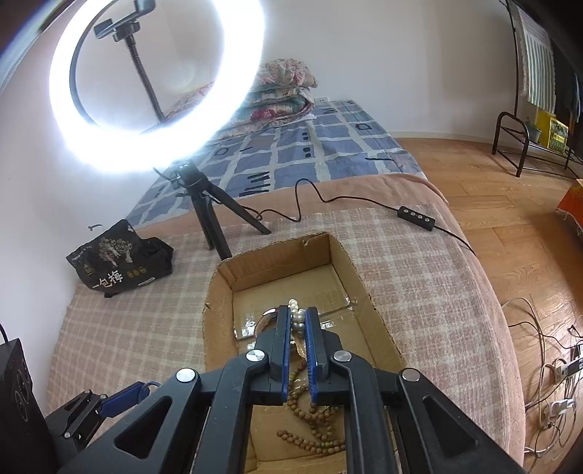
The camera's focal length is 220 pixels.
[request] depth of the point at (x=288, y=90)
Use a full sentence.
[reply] Looking through the camera, the point at (x=288, y=90) is about 772 millimetres away.
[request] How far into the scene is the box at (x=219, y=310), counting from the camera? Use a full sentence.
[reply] The box at (x=219, y=310) appears at a camera distance of 268 millimetres.
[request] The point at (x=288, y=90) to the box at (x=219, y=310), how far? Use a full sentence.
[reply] The estimated distance from the box at (x=219, y=310) to the point at (x=288, y=90) is 919 millimetres.
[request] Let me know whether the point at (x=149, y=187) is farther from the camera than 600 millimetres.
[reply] Yes
